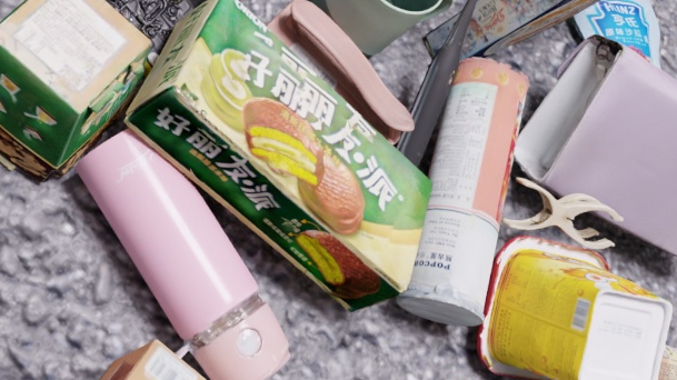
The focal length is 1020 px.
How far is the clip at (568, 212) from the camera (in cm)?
85.7
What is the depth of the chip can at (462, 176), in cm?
84.6
